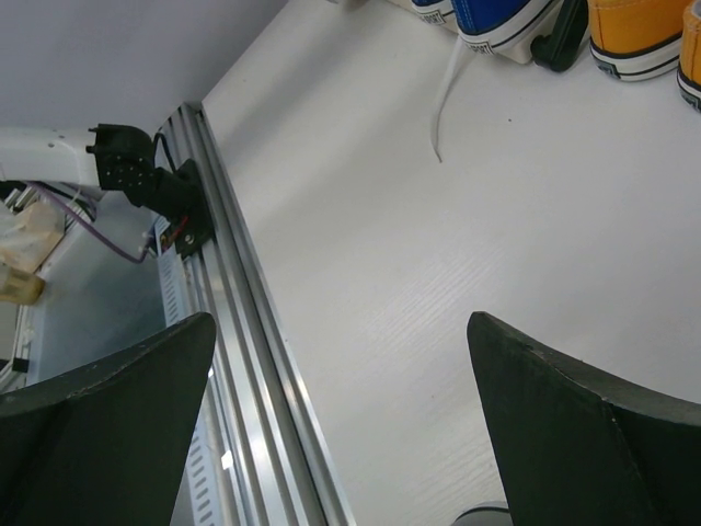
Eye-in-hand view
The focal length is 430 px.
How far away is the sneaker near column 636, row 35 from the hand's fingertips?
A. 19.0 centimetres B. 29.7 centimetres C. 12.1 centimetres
B. 29.7 centimetres

